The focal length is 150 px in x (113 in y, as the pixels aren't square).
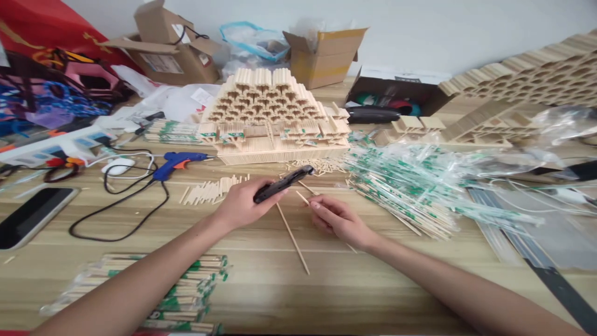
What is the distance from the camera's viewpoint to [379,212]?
0.355m

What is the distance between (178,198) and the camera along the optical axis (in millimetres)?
369

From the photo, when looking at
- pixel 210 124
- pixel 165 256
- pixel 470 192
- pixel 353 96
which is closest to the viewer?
pixel 165 256

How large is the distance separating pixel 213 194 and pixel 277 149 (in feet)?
0.728

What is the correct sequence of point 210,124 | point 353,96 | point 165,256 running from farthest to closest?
point 353,96 → point 210,124 → point 165,256

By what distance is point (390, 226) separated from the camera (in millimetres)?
337

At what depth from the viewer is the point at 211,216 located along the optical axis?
260mm

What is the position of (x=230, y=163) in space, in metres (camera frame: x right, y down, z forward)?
(-0.174, -0.013, 0.419)

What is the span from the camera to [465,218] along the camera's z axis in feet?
1.170

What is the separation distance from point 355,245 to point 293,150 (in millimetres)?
293

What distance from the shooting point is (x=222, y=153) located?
1.258 feet

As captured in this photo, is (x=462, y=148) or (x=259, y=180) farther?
(x=462, y=148)

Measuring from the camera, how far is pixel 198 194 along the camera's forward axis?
0.375m

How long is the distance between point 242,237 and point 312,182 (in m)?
0.231

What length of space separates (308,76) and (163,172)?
86.1cm

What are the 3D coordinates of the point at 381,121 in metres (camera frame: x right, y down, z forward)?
(0.394, -0.264, 0.648)

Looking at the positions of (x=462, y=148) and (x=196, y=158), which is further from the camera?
(x=462, y=148)

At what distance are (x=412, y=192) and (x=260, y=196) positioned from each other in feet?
1.223

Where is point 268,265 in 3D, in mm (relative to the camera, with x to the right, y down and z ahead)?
(-42, 243, 275)

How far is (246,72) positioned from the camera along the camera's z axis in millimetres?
218

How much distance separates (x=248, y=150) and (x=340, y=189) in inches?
11.05

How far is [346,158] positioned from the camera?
458 mm
